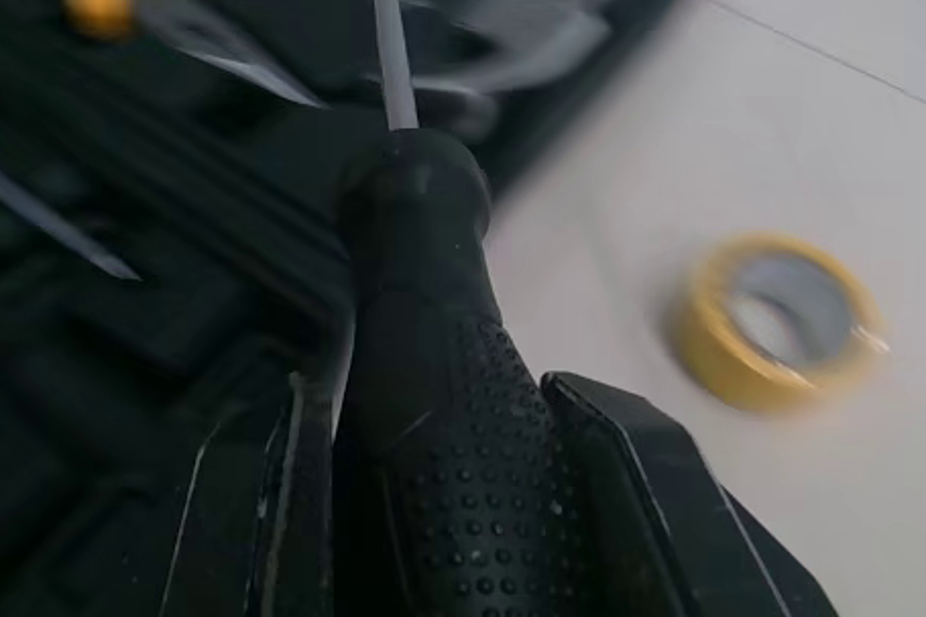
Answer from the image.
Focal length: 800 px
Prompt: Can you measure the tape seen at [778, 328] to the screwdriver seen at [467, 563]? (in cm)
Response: Close to 18.6 cm.

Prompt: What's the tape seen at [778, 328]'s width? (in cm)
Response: The tape seen at [778, 328]: about 4.8 cm.

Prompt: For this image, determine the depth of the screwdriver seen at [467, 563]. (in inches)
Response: I'd estimate 2.6 in.

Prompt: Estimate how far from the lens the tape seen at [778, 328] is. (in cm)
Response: The camera is 22.1 cm from the tape seen at [778, 328].

